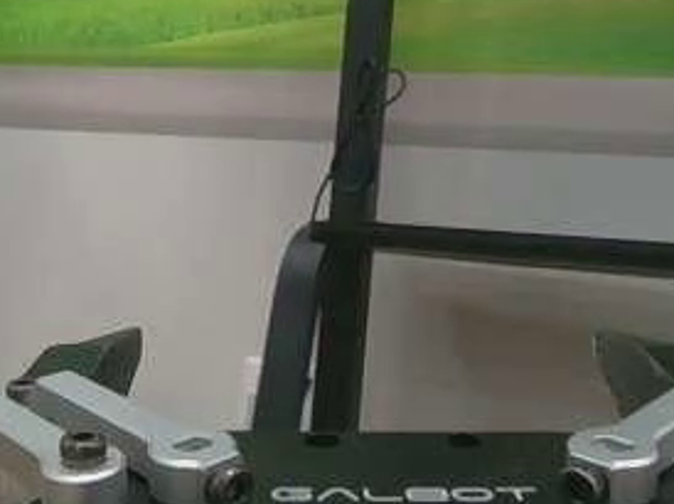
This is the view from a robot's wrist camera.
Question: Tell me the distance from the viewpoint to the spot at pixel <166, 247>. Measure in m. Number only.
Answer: 1.183

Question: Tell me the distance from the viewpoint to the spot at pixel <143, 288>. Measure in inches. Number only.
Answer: 46.8

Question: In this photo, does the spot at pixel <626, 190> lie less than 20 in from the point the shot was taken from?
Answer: no

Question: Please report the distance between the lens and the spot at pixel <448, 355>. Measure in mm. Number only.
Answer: 1078

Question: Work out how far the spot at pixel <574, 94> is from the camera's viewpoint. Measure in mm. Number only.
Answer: 1041

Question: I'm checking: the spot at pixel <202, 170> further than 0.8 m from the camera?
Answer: yes

